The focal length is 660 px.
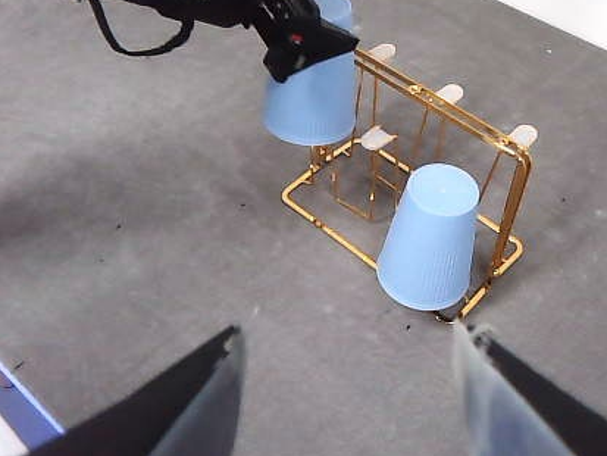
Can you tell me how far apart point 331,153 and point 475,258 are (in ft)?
0.637

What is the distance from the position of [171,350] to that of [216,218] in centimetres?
14.7

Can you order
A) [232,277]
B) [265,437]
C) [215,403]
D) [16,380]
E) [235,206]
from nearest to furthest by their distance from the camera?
[215,403] → [265,437] → [16,380] → [232,277] → [235,206]

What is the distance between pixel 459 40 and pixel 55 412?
2.094ft

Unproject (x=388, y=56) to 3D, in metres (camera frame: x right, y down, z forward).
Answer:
(0.078, -0.158, 0.604)

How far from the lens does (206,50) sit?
0.833 m

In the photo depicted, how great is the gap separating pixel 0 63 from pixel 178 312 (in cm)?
41.9

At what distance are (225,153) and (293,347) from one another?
24.6 centimetres

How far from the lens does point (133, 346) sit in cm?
57.9

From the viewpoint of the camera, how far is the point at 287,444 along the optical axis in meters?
0.524

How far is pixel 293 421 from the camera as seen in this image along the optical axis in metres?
0.536

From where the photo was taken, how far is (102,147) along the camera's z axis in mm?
726

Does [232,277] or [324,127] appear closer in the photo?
[324,127]

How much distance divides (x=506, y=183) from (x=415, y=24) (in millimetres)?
296

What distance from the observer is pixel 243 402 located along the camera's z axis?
54.7cm

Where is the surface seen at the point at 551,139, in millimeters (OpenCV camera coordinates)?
(284, -102, 736)

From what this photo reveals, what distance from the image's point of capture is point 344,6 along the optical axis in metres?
0.491

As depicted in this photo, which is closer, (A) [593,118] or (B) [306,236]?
(B) [306,236]

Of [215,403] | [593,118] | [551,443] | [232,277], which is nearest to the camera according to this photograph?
[551,443]

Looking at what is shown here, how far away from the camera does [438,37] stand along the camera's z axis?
33.78 inches

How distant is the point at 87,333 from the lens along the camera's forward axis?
587mm

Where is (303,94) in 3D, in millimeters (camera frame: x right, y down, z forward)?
(0, -105, 522)

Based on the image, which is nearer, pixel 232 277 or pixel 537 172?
pixel 232 277
